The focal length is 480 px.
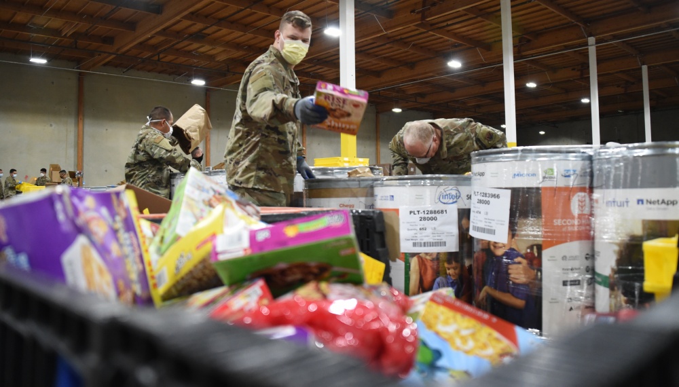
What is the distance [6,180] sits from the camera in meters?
10.1

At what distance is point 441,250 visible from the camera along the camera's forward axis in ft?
5.39

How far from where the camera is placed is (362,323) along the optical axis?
62 cm

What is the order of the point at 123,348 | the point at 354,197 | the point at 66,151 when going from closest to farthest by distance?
the point at 123,348
the point at 354,197
the point at 66,151

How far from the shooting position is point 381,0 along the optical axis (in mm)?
8016

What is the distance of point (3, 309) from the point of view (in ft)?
2.04

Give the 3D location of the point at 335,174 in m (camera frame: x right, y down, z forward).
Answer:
(-0.03, -0.14, 3.58)

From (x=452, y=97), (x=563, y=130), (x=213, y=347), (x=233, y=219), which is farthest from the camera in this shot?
(x=563, y=130)

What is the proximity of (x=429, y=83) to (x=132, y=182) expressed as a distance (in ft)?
34.2

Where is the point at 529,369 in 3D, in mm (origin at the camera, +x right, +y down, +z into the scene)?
(130, 120, 324)

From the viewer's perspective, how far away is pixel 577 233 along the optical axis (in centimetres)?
127

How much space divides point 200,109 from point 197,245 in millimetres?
4664

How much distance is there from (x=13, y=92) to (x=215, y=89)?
4.78 meters

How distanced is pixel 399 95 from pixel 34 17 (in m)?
10.1

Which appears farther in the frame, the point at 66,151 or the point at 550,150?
the point at 66,151

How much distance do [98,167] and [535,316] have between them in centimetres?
1198

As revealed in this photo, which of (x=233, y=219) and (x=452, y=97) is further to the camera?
(x=452, y=97)

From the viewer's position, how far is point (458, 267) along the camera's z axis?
1.67 metres

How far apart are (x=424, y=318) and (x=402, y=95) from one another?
49.5ft

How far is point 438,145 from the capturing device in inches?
123

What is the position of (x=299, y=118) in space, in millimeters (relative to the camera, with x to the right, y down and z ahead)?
(-176, -327, 2074)

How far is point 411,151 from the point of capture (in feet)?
10.1

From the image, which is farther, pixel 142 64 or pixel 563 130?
pixel 563 130
